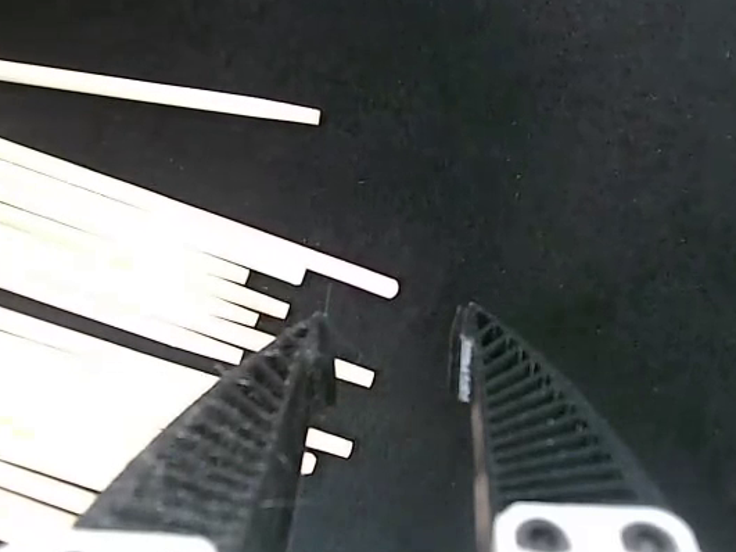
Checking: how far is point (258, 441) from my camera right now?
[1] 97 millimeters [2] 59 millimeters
1
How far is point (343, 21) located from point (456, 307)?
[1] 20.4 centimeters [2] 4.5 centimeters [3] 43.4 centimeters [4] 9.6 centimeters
4
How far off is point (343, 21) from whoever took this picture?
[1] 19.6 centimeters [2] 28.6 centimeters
1
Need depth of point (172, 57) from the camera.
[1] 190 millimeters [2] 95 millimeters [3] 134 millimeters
1
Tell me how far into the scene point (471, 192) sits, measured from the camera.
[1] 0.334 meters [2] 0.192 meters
2
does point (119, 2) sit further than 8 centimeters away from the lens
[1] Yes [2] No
1
